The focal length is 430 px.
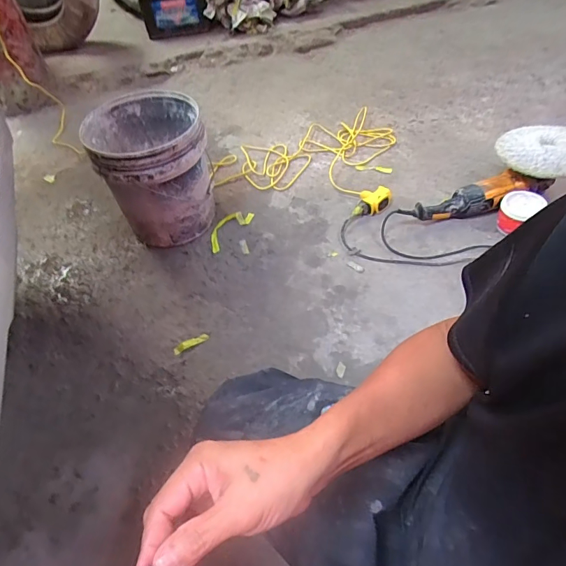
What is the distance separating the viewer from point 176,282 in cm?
111.7

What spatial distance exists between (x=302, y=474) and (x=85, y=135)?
3.332 feet

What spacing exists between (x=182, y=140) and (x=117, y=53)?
111.0 cm

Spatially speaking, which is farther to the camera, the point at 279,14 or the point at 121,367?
the point at 279,14

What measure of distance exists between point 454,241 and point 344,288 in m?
0.323

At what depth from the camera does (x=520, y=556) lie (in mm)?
276

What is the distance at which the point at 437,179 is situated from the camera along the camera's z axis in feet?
4.177

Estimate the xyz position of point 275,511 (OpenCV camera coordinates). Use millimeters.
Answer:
(-5, 157, 293)

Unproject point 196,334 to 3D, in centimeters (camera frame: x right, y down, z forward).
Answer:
(-20.5, 12.2, 101.2)

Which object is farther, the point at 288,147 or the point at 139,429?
the point at 288,147

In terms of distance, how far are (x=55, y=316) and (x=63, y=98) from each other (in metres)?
1.096

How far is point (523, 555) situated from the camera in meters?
0.274

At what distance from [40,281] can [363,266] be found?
0.855m

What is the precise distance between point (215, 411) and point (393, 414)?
0.894ft

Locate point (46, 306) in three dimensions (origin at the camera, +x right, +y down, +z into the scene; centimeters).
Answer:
(-59.7, 5.9, 107.5)

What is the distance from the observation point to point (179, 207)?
42.87 inches

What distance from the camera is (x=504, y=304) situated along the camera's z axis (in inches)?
11.01

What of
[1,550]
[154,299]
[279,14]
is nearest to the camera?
[1,550]

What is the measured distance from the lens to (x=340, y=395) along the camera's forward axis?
0.526m

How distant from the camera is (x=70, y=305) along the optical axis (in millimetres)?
1075

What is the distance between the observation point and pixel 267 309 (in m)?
1.049

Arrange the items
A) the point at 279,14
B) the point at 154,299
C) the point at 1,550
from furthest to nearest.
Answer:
1. the point at 279,14
2. the point at 154,299
3. the point at 1,550

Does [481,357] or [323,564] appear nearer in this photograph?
[481,357]
